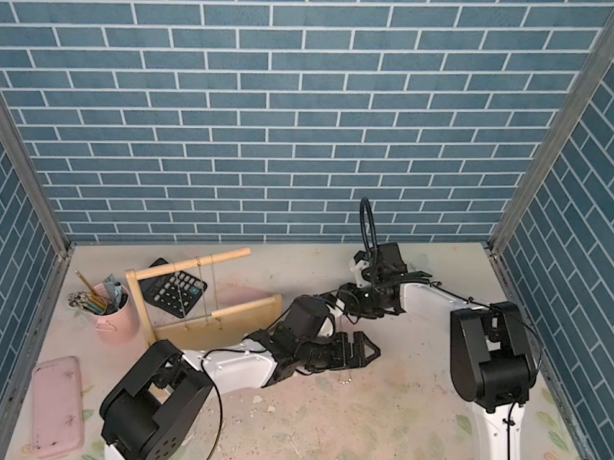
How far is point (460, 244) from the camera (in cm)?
126.1
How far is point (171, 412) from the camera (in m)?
0.52
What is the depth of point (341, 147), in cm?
103.9
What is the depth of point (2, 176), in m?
1.00
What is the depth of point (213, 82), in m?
0.92
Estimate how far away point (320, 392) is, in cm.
96.5
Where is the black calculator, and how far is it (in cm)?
(176, 294), 109.6 cm
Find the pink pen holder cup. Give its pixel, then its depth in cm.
(121, 326), 98.1 cm
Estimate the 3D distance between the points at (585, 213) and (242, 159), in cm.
73.6
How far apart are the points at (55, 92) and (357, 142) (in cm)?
65.0
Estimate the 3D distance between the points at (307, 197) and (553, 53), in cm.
57.1
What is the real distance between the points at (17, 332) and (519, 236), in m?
1.27
